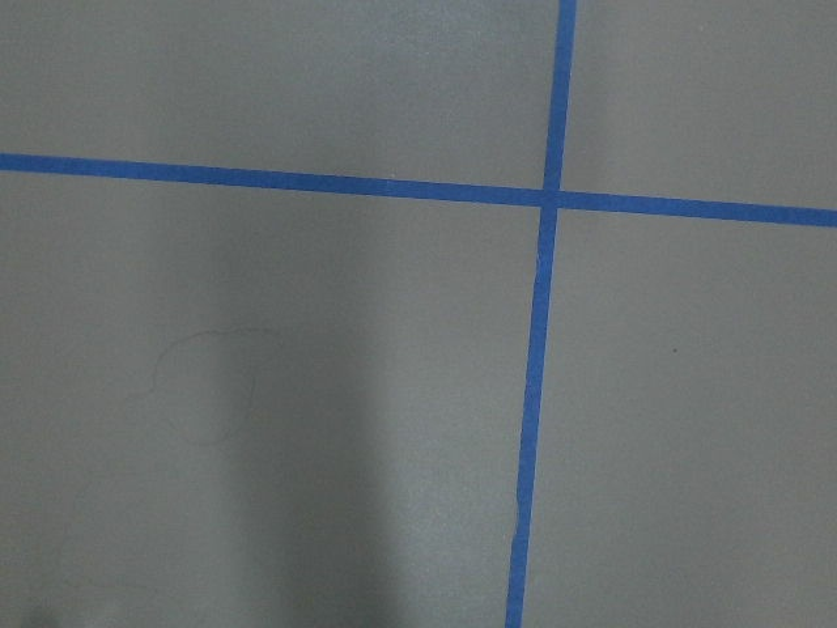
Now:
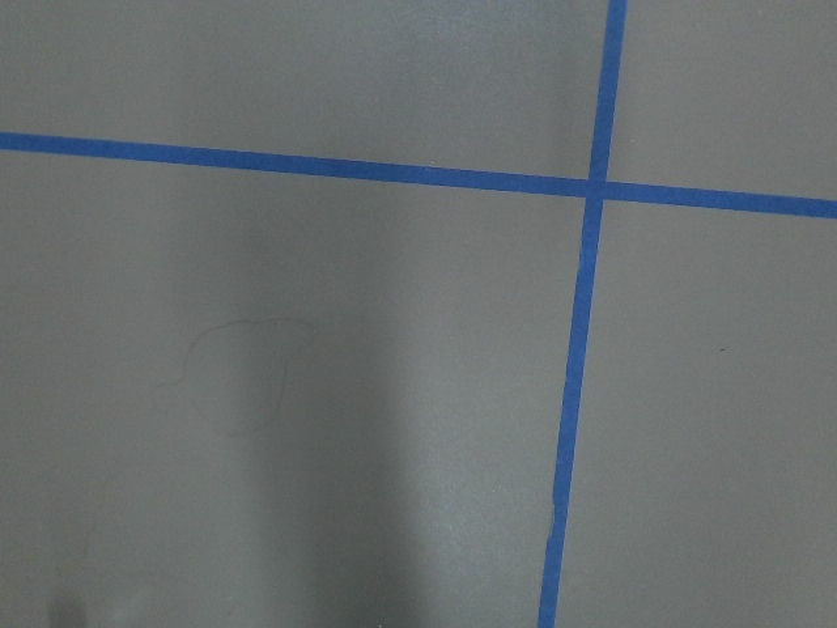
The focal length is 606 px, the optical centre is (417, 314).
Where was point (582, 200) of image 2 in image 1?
[538, 210]
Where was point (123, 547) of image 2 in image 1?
[95, 558]
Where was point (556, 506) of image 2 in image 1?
[520, 506]
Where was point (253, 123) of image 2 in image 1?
[219, 139]
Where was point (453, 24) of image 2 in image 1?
[410, 43]
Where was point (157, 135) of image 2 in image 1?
[125, 152]
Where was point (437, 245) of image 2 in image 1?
[399, 254]
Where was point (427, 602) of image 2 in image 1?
[397, 604]
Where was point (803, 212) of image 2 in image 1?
[747, 217]
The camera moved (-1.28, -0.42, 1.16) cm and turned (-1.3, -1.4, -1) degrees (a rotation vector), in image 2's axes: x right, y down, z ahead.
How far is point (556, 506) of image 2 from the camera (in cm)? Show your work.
In image 1: (520, 506)
Lens distortion: small
With the camera's turn undone = (520, 506) rotated by (1.3, 1.4, 1) degrees = (531, 494)
Disparity in x = 531 - 556 = -25 px
Pixels from centre = 531 - 417 = 114 px
Depth = (focal length · move right - pixels from centre · move ahead) / disparity = (606 · (-1.28) - 114 · 1.16) / (-25) = (-775.68 - 132.24) / (-25) = -907.92 / (-25) = 36.3 cm
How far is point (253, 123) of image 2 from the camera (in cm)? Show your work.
In image 1: (219, 139)
Lens distortion: small
With the camera's turn undone = (219, 139) rotated by (1.3, 1.4, 1) degrees = (237, 122)
Disparity in x = 237 - 253 = -16 px
Pixels from centre = 237 - 417 = -180 px
Depth = (focal length · move right - pixels from centre · move ahead) / disparity = (606 · (-1.28) - (-180) · 1.16) / (-16) = (-775.68 - (-208.8)) / (-16) = -566.88 / (-16) = 35.4 cm
